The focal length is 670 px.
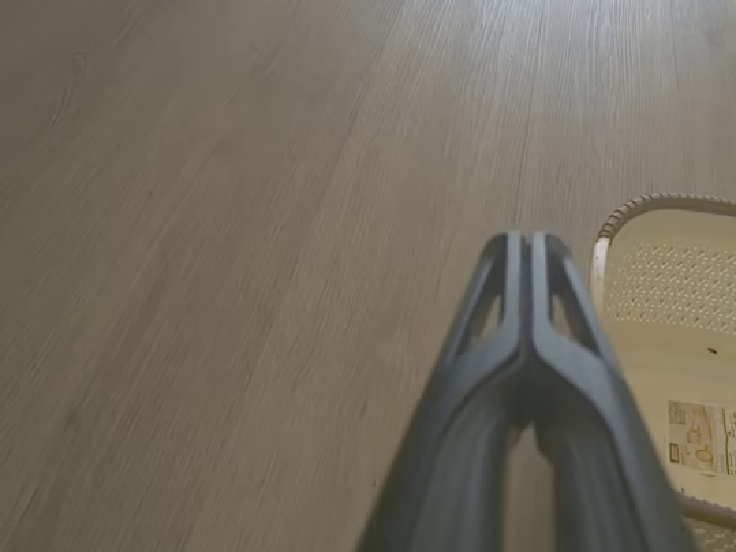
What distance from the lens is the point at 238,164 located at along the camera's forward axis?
68.1 centimetres

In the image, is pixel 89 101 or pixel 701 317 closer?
pixel 701 317

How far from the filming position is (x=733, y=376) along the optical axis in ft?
1.739

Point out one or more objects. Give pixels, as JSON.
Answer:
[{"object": "green mount", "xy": [525, 260]}]

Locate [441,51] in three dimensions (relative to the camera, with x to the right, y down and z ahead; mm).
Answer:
(81, -267, 771)

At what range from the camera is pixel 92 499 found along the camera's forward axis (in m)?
0.525

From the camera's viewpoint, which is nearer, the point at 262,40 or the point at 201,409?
the point at 201,409

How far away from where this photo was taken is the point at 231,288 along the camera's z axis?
1.996 ft

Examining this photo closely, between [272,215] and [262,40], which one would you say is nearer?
[272,215]

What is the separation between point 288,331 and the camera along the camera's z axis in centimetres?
58.4

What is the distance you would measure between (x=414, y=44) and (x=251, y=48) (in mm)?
181

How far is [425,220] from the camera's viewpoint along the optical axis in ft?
2.098

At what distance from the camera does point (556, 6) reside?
823 mm

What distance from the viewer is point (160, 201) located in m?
0.659

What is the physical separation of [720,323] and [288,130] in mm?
458

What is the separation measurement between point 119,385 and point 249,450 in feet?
0.369

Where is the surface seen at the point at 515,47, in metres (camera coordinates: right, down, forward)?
(0.173, -0.281, 0.779)

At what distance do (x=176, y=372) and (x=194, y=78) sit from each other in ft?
1.094
